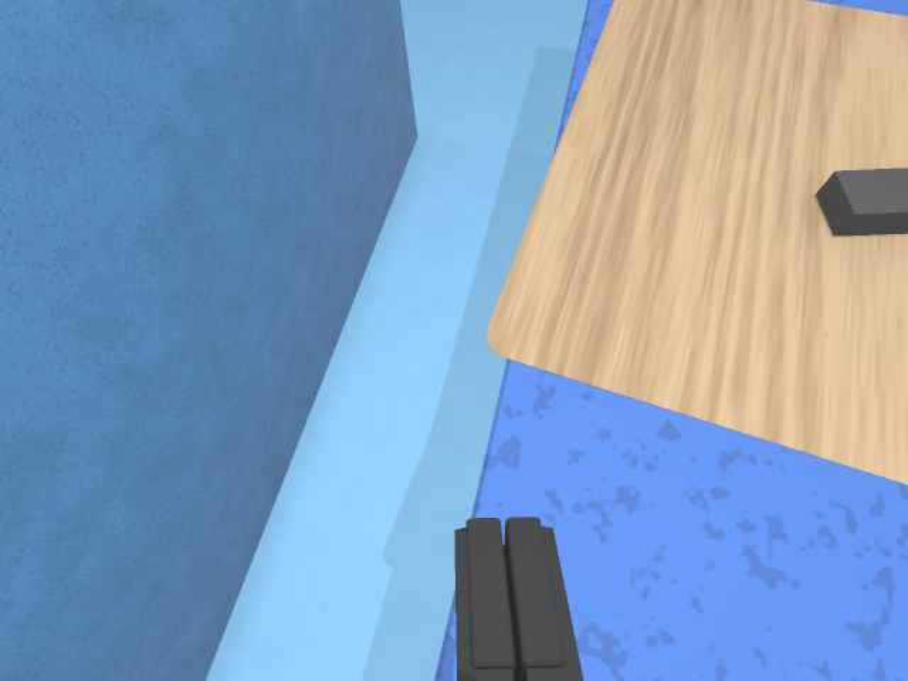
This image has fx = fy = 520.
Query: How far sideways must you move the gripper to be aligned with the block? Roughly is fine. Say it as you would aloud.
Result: right by twenty centimetres
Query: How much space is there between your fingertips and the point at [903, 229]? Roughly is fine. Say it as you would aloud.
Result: twenty-eight centimetres
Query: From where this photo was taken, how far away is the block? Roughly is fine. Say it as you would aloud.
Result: twenty-six centimetres
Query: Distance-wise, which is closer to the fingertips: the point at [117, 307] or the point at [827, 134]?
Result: the point at [827, 134]
